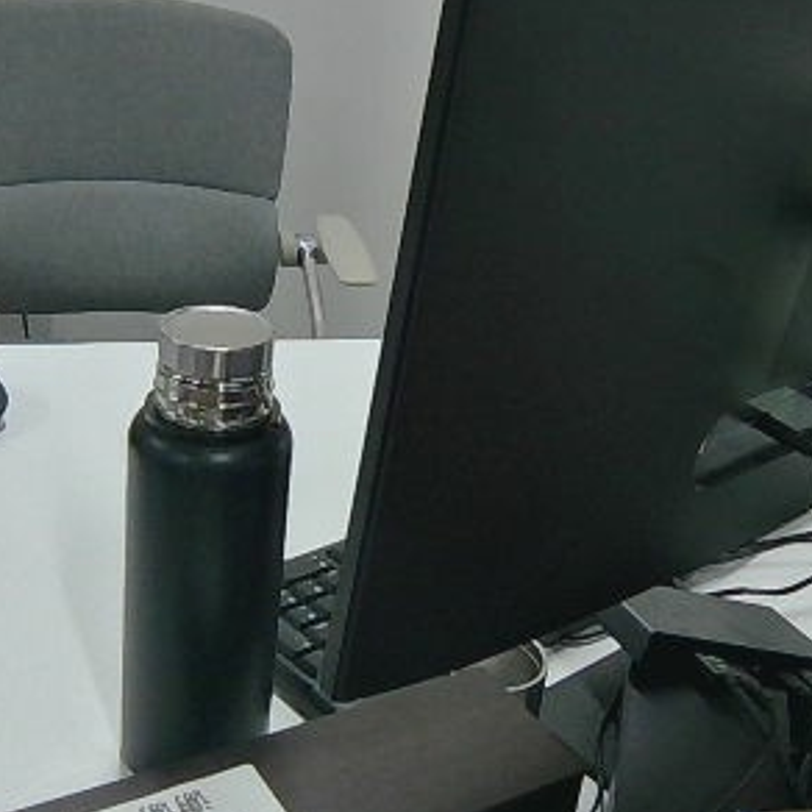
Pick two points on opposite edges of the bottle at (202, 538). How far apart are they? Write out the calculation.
True size ≈ 6.8 cm
Endpoints: (125, 535), (283, 542)
Size in the image = √((283 - 125)² + (542 - 535)²) = 158 px
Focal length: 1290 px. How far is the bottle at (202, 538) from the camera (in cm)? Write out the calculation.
Depth = focal length × true size / size in the image = 1290 × 6.8 / 158 = 55.5 cm
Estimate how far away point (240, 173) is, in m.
1.807
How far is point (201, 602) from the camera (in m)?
0.554
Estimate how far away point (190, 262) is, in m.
1.771
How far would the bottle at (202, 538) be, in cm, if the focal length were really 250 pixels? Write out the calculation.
Depth = focal length × true size / size in the image = 250 × 6.8 / 158 = 10.8 cm
